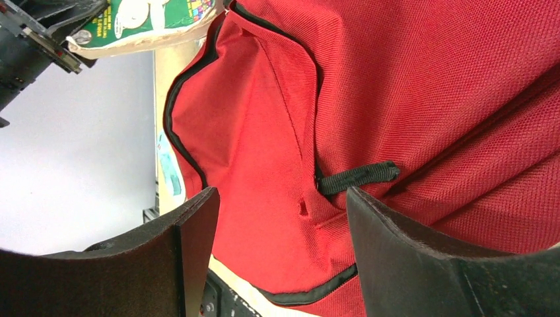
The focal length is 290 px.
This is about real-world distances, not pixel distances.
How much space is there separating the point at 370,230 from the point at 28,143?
696mm

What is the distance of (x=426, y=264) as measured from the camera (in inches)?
2.60

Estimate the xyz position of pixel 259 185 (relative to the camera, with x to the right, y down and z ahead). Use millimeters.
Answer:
(-23, 20, 257)

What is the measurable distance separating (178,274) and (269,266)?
0.501ft

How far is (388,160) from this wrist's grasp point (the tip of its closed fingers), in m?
0.059

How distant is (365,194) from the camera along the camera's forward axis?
0.128 meters

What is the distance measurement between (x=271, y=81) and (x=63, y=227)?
2.000ft

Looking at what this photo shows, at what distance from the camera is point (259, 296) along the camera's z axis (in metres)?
0.376

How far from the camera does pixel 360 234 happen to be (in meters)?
0.123

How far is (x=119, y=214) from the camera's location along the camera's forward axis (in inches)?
26.94

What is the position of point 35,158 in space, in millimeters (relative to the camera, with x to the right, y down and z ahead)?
(-495, -11, 562)

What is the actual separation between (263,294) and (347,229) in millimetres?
117

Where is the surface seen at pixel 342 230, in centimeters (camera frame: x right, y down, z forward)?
(3.5, 4.1, 17.6)

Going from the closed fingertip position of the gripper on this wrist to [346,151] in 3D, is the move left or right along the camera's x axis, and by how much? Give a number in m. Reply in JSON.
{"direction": "right", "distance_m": 0.036}

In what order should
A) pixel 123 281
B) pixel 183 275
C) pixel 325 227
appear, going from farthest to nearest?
1. pixel 325 227
2. pixel 183 275
3. pixel 123 281

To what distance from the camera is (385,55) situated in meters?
0.158

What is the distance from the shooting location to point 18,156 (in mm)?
545

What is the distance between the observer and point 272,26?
8.72 inches

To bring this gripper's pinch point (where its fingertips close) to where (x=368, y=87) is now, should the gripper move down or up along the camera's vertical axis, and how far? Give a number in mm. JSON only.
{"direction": "up", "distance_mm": 58}

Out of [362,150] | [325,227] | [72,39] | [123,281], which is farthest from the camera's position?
[72,39]

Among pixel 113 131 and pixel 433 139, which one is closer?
pixel 433 139

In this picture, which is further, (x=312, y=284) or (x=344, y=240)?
(x=312, y=284)

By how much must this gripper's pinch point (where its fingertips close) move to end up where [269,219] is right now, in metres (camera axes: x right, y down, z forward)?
(-0.012, 0.032, 0.092)

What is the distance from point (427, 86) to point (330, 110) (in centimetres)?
5.2

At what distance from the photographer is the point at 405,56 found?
0.153 meters

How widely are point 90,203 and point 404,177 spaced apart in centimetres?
70.5

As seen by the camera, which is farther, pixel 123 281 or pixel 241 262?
pixel 241 262
